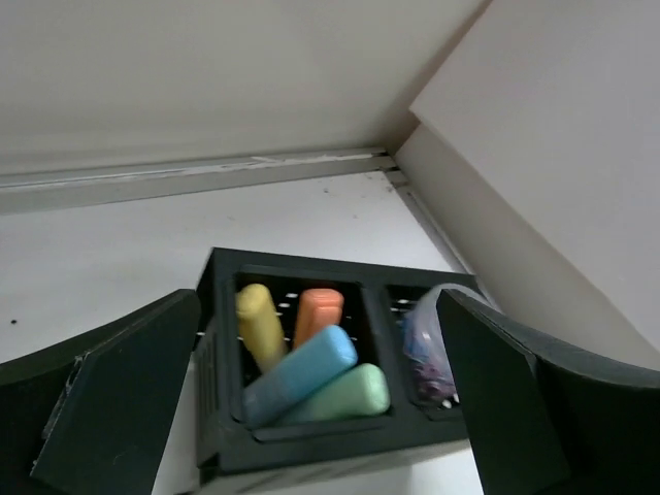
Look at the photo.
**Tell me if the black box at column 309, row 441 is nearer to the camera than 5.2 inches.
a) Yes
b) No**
b

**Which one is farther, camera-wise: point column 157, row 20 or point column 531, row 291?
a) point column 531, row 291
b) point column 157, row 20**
a

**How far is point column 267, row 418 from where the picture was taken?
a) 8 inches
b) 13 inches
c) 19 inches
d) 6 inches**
a

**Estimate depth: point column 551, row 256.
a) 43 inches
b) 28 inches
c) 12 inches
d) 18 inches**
d

